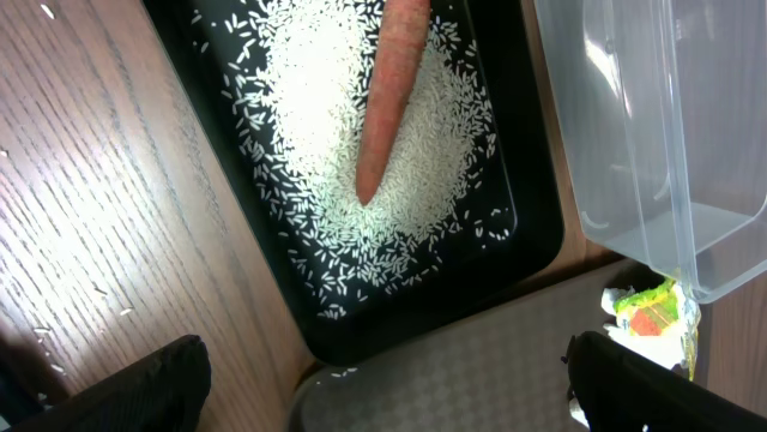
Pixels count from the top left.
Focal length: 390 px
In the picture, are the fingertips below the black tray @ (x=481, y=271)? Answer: Yes.
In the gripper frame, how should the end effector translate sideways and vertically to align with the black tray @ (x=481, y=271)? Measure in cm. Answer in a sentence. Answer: Aligning the claw with the black tray @ (x=481, y=271) in the end effector's frame takes 7.1 centimetres right and 9.4 centimetres down.
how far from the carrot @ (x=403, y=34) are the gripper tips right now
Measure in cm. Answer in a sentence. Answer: The gap from the gripper tips to the carrot @ (x=403, y=34) is around 18.1 centimetres.
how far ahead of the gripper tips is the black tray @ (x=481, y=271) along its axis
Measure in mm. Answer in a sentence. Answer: Along the gripper's pointing direction, the black tray @ (x=481, y=271) lies ahead of the fingertips by 175 millimetres.
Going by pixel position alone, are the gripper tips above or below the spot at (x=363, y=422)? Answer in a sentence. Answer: In the photo, the gripper tips are above the spot at (x=363, y=422).
